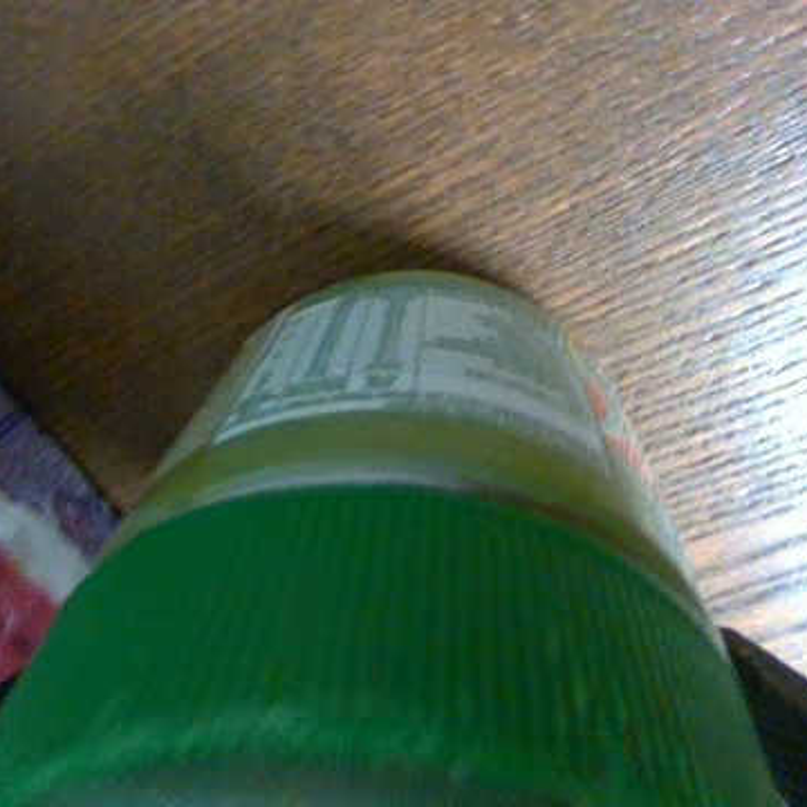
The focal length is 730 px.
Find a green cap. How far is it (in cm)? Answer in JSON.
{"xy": [341, 646], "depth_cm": 5.0}
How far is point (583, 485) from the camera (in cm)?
7.1
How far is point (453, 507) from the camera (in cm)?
6.1
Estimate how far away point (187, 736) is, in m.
0.046
